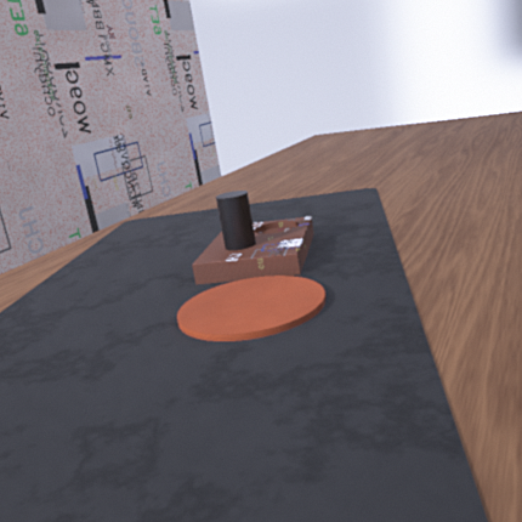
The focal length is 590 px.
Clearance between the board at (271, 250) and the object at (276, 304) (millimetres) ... 8
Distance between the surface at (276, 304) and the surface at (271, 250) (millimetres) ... 75
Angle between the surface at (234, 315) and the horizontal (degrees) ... 0
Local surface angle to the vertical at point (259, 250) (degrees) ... 88
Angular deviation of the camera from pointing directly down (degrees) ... 73
